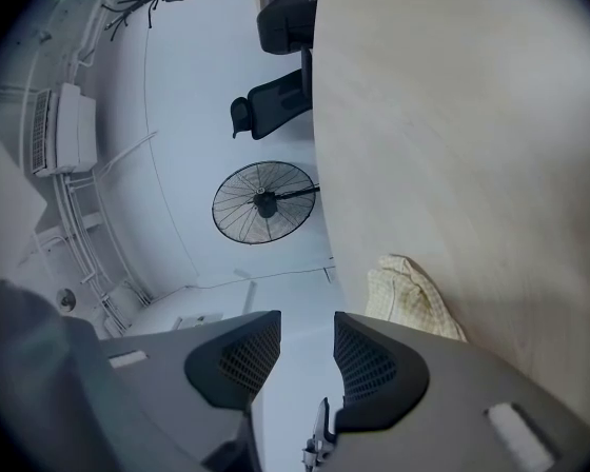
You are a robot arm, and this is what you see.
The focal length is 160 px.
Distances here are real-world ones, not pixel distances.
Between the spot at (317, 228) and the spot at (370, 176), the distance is one hundred forty centimetres.
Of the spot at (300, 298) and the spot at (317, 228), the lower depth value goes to the spot at (300, 298).
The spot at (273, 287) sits one hundred fifty-one centimetres from the camera.
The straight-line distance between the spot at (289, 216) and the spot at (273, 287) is seventy-eight centimetres.
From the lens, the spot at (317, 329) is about one hundred five centimetres away.
